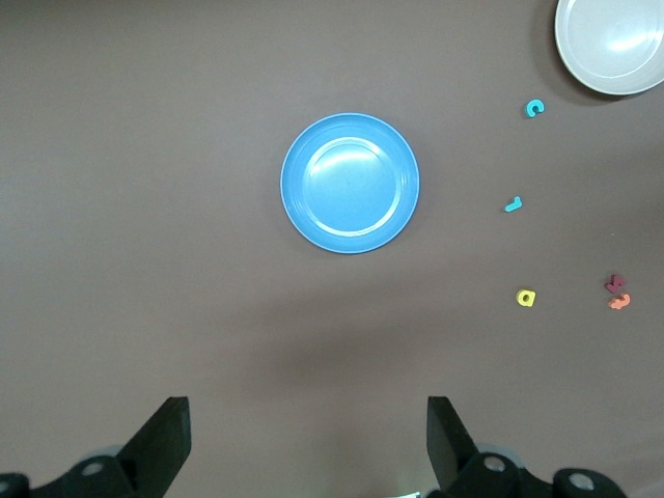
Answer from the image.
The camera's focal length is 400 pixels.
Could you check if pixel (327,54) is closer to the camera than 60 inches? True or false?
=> True.
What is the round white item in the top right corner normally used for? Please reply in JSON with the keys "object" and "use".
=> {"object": "white plate", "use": "serving or holding food"}
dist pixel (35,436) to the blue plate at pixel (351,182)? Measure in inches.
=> 25.6
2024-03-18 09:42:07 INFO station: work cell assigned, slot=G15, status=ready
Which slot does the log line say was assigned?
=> G15
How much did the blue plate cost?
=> Can't tell from the photo
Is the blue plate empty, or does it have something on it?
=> It's empty
